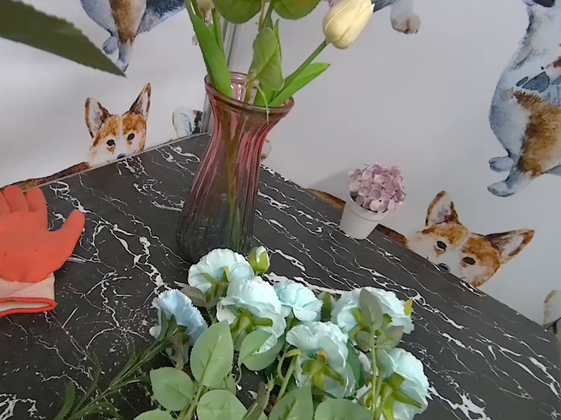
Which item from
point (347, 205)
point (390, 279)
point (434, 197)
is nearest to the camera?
point (390, 279)

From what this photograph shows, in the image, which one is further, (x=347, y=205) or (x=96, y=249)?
(x=347, y=205)

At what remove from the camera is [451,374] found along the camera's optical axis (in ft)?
1.529

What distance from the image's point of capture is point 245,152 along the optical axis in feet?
1.301

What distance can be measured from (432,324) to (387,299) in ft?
0.613

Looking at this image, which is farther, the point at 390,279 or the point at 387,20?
the point at 387,20

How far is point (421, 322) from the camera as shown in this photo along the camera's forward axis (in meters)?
0.524

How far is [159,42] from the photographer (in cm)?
61.5

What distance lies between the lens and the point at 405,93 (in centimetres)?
65.0

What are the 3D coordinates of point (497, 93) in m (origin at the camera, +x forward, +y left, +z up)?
(0.596, -0.304, 0.154)

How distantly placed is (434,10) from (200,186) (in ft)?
1.440

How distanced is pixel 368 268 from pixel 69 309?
0.429 meters

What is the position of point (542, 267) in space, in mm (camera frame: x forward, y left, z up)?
(635, -399, -89)

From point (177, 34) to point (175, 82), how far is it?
79mm

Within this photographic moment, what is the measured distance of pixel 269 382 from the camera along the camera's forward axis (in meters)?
0.347

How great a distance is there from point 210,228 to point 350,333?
191 mm

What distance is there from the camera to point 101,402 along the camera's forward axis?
0.287 meters

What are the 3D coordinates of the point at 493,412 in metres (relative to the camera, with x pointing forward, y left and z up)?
(0.440, -0.237, -0.218)

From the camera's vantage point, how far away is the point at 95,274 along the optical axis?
15.40 inches

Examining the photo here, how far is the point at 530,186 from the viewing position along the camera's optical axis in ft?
2.001

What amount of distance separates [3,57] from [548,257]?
817mm

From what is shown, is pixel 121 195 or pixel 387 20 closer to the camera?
pixel 121 195

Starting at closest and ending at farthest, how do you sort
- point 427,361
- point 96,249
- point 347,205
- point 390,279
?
point 96,249, point 427,361, point 390,279, point 347,205
